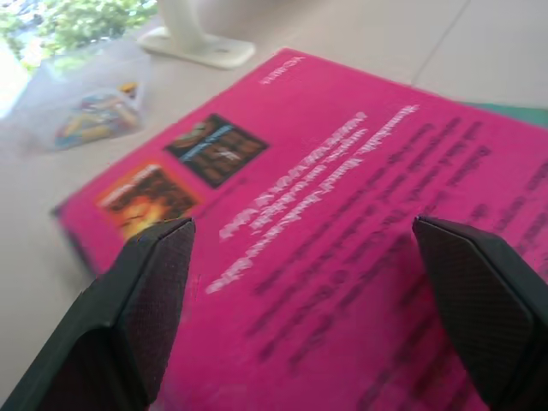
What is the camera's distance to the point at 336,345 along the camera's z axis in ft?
0.289

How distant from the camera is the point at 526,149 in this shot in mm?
117

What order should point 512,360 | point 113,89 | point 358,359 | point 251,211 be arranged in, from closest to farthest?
point 512,360 < point 358,359 < point 251,211 < point 113,89

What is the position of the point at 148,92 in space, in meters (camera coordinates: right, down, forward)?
(-0.123, -0.111, 0.324)

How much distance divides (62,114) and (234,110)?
200mm

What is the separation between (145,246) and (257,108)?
0.109 m

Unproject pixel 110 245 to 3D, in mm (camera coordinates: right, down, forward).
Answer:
(-62, 15, 126)

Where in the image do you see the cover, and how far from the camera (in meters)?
(342, 163), 0.128 meters

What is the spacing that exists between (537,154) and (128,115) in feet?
0.884

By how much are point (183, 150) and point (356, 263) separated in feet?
0.314

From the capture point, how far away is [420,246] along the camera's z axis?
0.098 meters

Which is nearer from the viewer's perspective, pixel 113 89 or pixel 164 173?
pixel 164 173

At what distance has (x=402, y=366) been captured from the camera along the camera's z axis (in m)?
0.083

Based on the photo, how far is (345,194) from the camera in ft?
0.388

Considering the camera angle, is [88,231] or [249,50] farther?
[249,50]

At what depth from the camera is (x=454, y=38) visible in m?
0.286

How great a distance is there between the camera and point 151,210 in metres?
0.132

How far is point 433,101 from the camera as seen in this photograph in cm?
14.2
